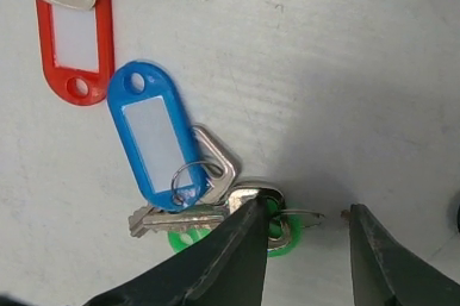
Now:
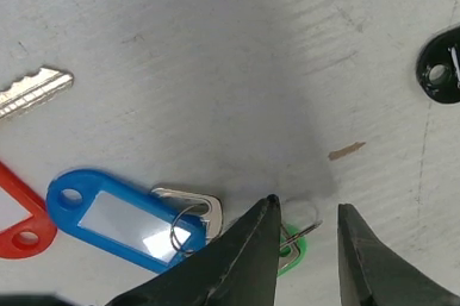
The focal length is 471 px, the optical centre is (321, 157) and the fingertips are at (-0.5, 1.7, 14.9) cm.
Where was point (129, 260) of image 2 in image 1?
[131, 166]
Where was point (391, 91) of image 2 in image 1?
[431, 199]
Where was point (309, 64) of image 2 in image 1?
[384, 125]
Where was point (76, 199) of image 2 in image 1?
[138, 88]
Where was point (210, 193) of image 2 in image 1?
[232, 162]
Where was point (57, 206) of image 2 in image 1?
[120, 81]
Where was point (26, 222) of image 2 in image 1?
[90, 74]
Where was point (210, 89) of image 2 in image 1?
[297, 86]
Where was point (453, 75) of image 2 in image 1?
out of view
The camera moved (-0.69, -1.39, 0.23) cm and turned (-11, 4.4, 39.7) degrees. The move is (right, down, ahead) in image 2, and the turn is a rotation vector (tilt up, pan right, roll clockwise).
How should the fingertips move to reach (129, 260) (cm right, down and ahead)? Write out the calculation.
Match in image 1: (131, 166)
Lens distortion: small
Without the rotation = (131, 166) rotated by (11, -4.4, -39.7) degrees = (114, 216)
Parallax in y = 216 - 260 = -44 px
Pixels from centre = 216 - 157 = 59 px
Depth = (focal length * move down - pixels from centre * move ahead) / parallax = (471 * (-1.39) - 59 * 0.23) / (-44) = (-654.69 - 13.57) / (-44) = -668.26 / (-44) = 15.2 cm
Right of the camera = (x - centre x) * depth / focal length = (129 - 321) * 15.2 / 471 = -6.2 cm
Down from the camera = (y - centre y) * depth / focal length = (260 - 157) * 15.2 / 471 = 3.3 cm
Offset = (right, down, depth) - fingertips = (-6.2, 3.3, 15.2) - (-0.5, 1.7, 14.9) = (-5.7, 1.6, 0.3) cm
Between the fingers? no
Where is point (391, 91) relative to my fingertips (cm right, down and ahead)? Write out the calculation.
Match in image 1: (431, 199)
Lens distortion: small
Without the rotation = (431, 199) rotated by (11, -4.4, -39.7) degrees = (369, 47)
Parallax in y = 47 - 91 = -44 px
Pixels from centre = 47 - 157 = -110 px
Depth = (focal length * move down - pixels from centre * move ahead) / parallax = (471 * (-1.39) - (-110) * 0.23) / (-44) = (-654.69 - (-25.3)) / (-44) = -629.39 / (-44) = 14.3 cm
Right of the camera = (x - centre x) * depth / focal length = (391 - 321) * 14.3 / 471 = 2.1 cm
Down from the camera = (y - centre y) * depth / focal length = (91 - 157) * 14.3 / 471 = -2.0 cm
Offset = (right, down, depth) - fingertips = (2.1, -2.0, 14.3) - (-0.5, 1.7, 14.9) = (2.6, -3.7, -0.6) cm
Between the fingers? no
